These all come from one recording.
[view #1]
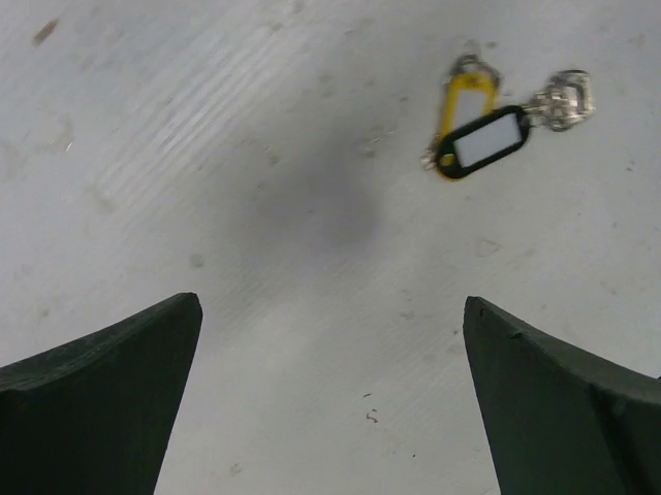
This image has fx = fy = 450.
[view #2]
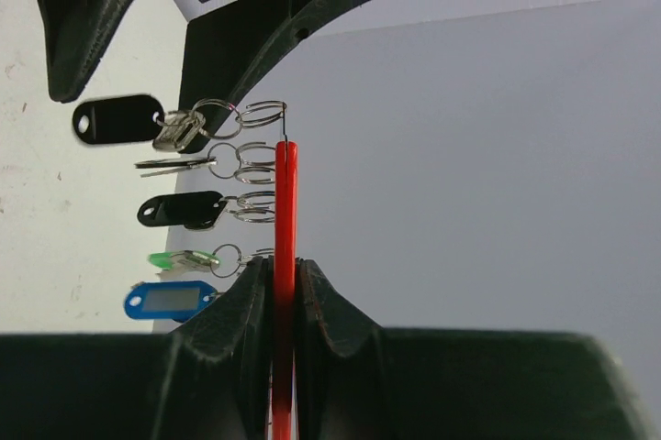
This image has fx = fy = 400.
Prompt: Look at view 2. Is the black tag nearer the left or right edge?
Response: left

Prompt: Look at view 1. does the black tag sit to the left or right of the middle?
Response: right

